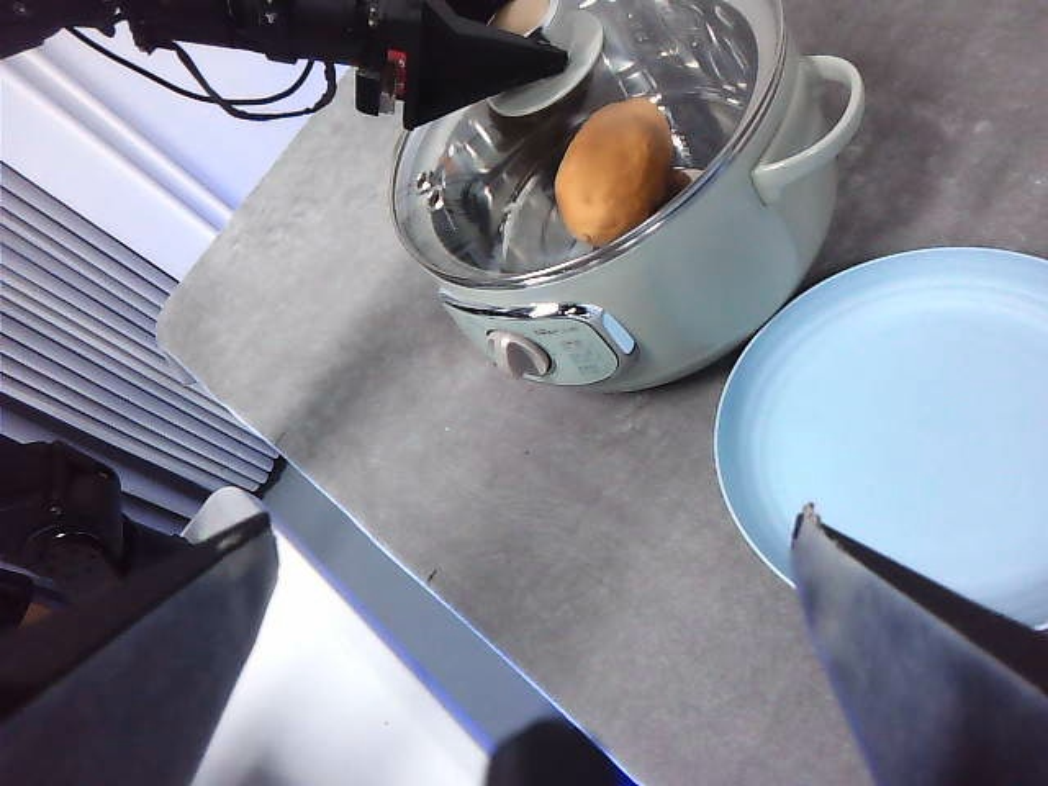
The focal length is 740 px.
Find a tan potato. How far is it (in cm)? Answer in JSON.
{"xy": [613, 176], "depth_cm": 43.0}
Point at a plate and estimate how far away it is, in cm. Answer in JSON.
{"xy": [886, 405], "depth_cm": 38.2}
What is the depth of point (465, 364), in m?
0.56
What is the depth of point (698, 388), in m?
0.45
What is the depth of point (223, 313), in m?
0.77
